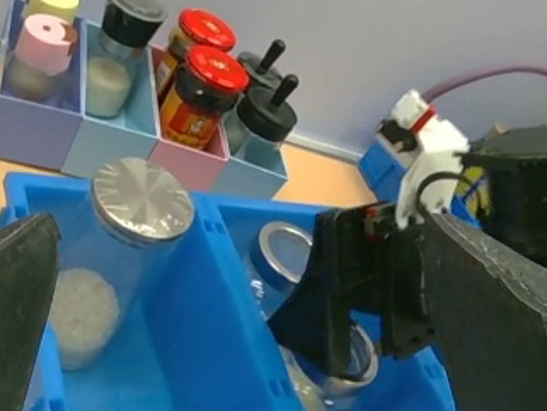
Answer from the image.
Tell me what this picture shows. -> A robot's gripper is over a blue divided bin holding jars, with a row of pastel holders full of condiment containers behind it and another robotic device on the right.
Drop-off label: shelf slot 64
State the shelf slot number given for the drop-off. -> Slot 64
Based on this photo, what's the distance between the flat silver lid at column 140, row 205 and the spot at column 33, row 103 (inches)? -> 8.2 in
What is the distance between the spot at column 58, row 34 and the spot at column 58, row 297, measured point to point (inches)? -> 9.9 in
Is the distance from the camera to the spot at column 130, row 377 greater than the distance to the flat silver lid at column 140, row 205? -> yes
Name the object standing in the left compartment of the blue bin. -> It is a clear jar with a silver lid and pale grains inside.
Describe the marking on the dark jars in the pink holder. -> They have a red and yellow label on the front.
